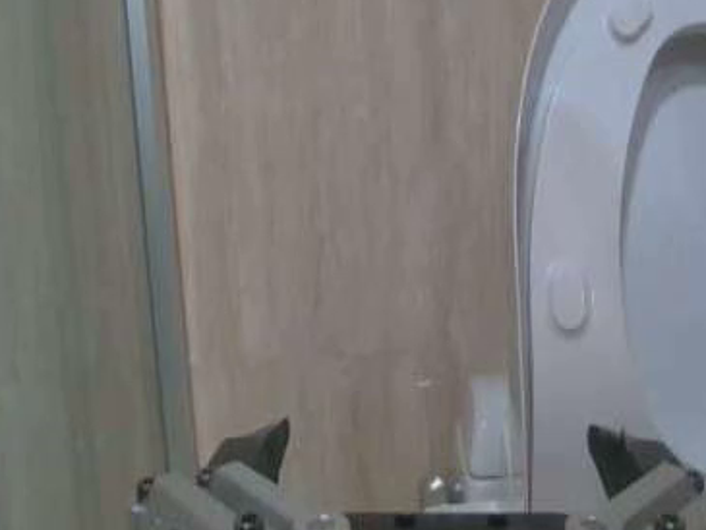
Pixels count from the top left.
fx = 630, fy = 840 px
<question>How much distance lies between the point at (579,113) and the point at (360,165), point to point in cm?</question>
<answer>Around 37.2 cm.</answer>
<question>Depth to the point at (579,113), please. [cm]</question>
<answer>Around 53.7 cm.</answer>
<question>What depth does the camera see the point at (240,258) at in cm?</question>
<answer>Around 88.4 cm.</answer>
